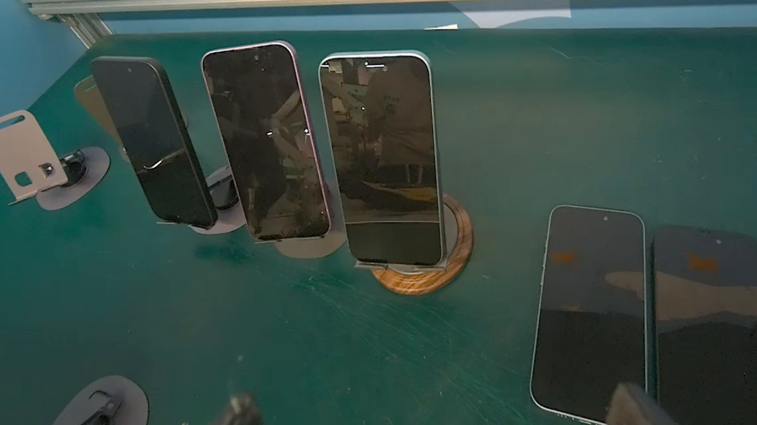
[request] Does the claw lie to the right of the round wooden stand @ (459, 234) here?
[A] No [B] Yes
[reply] A
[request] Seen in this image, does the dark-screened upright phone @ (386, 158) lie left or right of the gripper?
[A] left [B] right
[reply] A
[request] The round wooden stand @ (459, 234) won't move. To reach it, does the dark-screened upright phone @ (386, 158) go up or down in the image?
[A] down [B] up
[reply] A
